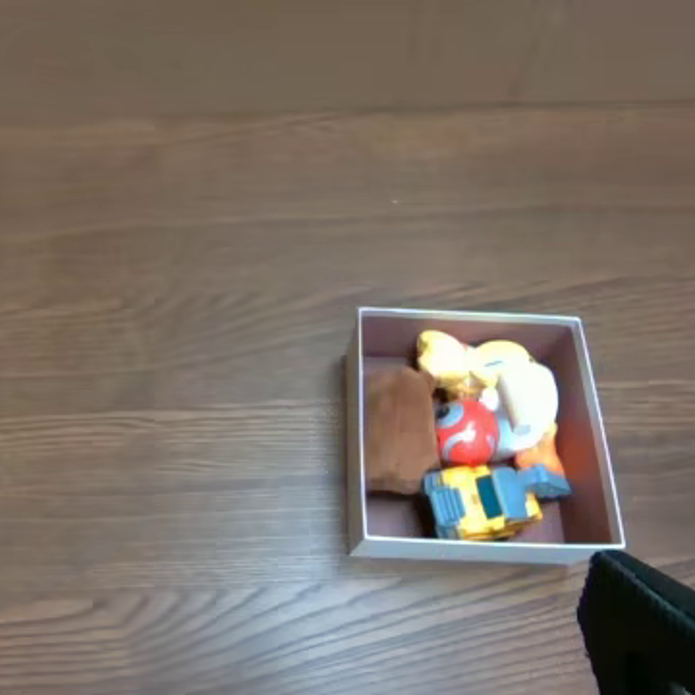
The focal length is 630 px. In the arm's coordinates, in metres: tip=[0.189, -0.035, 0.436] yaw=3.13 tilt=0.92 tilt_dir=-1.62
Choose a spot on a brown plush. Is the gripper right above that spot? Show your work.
Brown plush: pixel (400, 433)
Going straight down, the gripper lands at: (247, 642)
Gap right in the image: about 0.112 m
Gap up in the image: about 0.148 m
Image right, in the arm's axes = (cos(yaw), sin(yaw)) = (cos(3.13), sin(3.13)) = (-1.000, 0.012)
Image up, in the arm's axes = (-sin(yaw), cos(yaw)) = (-0.012, -1.000)
Move = gap right * image right + gap up * image up = 0.112 * (-1.000, 0.012) + 0.148 * (-0.012, -1.000) = (-0.114, -0.147) m
Target = tip + move = (0.189, -0.035) + (-0.114, -0.147) = (0.075, -0.182) m
Distance to move = sqrt((-0.114)^2 + (-0.147)^2) = 0.186 m
Lined up (within 0.02 m)? 0.186 >= 0.02, so no
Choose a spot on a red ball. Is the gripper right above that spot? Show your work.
Red ball: pixel (468, 433)
Going straight down, the gripper lands at: (247, 642)
Gap right in the image: about 0.170 m
Gap up in the image: about 0.153 m
Image right, in the arm's axes = (cos(yaw), sin(yaw)) = (cos(3.13), sin(3.13)) = (-1.000, 0.012)
Image up, in the arm's axes = (-sin(yaw), cos(yaw)) = (-0.012, -1.000)
Move = gap right * image right + gap up * image up = 0.170 * (-1.000, 0.012) + 0.153 * (-0.012, -1.000) = (-0.172, -0.151) m
Target = tip + move = (0.189, -0.035) + (-0.172, -0.151) = (0.017, -0.186) m
Distance to move = sqrt((-0.172)^2 + (-0.151)^2) = 0.229 m
Lined up (within 0.02 m)? 0.229 >= 0.02, so no
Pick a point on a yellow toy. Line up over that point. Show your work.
Yellow toy: pixel (481, 500)
Going straight down, the gripper lands at: (247, 642)
Gap right in the image: about 0.172 m
Gap up in the image: about 0.097 m
Image right, in the arm's axes = (cos(yaw), sin(yaw)) = (cos(3.13), sin(3.13)) = (-1.000, 0.012)
Image up, in the arm's axes = (-sin(yaw), cos(yaw)) = (-0.012, -1.000)
Move = gap right * image right + gap up * image up = 0.172 * (-1.000, 0.012) + 0.097 * (-0.012, -1.000) = (-0.173, -0.095) m
Target = tip + move = (0.189, -0.035) + (-0.173, -0.095) = (0.016, -0.130) m
Distance to move = sqrt((-0.173)^2 + (-0.095)^2) = 0.197 m
Lined up before moving (within 0.02 m)? 0.197 >= 0.02, so no
